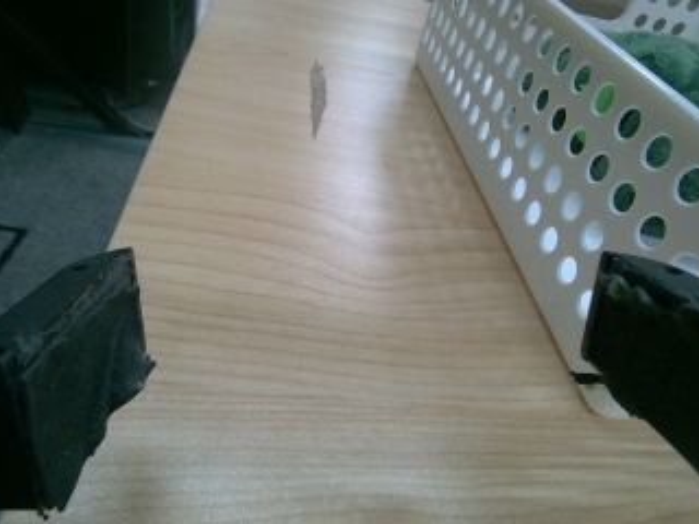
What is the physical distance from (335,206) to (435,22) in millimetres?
164

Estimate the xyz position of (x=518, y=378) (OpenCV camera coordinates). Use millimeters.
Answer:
(54, 38, 156)

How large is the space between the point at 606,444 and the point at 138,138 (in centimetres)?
132.8

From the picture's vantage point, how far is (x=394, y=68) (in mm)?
315

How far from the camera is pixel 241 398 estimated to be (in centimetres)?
12.7

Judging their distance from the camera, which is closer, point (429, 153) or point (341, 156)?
point (341, 156)

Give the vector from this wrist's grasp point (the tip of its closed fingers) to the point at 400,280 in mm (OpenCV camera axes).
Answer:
(17, 5, 63)

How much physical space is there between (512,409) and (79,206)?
1.101m

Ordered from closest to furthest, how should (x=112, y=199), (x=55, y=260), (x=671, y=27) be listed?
(x=671, y=27)
(x=55, y=260)
(x=112, y=199)

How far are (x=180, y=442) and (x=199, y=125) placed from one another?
14.9 centimetres

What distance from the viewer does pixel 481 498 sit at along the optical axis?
125 millimetres

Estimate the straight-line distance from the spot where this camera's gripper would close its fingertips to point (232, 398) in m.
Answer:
0.050

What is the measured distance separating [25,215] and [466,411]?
3.636ft

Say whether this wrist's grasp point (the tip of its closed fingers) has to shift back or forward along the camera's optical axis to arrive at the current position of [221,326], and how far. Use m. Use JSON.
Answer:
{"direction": "forward", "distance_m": 0.029}

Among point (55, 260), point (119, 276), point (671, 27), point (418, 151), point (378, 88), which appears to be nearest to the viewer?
point (119, 276)

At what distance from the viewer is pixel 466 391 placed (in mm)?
147

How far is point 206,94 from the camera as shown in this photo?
23.5 cm

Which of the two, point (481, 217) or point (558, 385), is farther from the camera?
point (481, 217)

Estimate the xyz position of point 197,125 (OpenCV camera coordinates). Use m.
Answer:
(-0.070, -0.063, 0.214)

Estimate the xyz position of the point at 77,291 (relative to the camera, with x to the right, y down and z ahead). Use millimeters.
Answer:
(-42, 5, 70)

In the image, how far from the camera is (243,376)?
0.432 feet

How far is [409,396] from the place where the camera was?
0.463 feet

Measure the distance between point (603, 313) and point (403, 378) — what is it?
0.221 feet

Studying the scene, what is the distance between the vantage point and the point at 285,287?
159mm

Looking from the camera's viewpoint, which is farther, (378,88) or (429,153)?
(378,88)

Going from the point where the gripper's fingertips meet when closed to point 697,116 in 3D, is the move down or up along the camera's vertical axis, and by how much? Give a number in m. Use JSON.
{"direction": "up", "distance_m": 0.037}

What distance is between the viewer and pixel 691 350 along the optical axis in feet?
0.244
